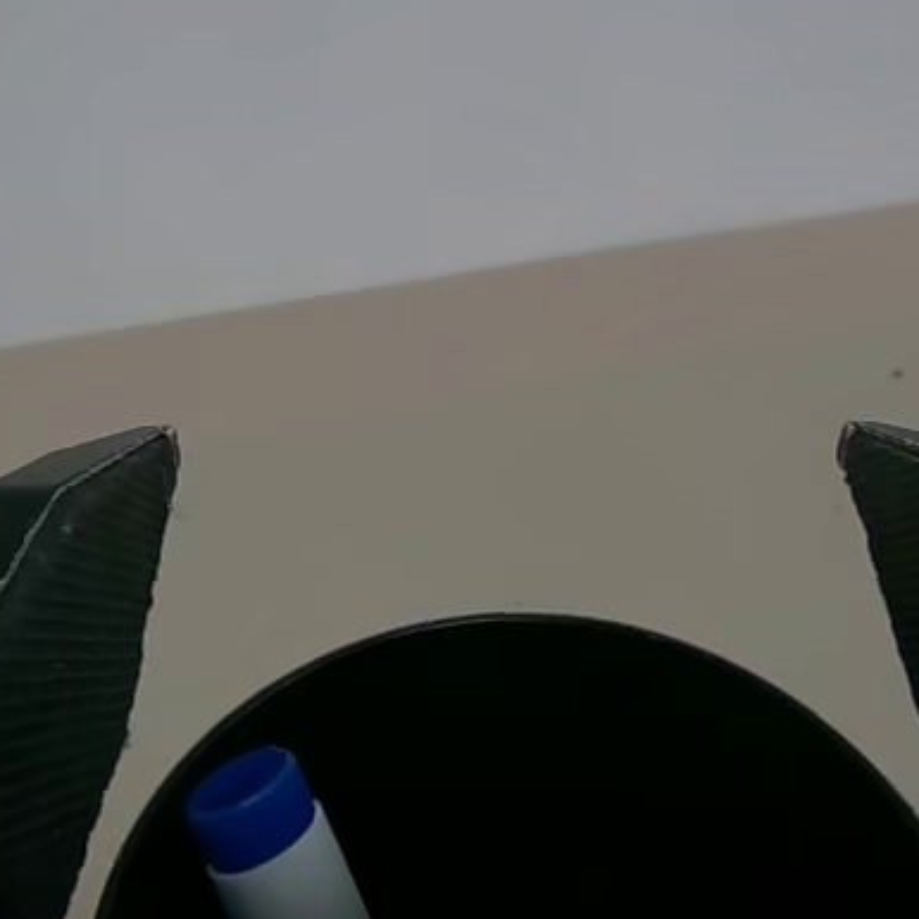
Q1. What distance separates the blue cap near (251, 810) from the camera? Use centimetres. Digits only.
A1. 13.7

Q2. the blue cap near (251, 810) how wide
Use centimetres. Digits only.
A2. 1.7

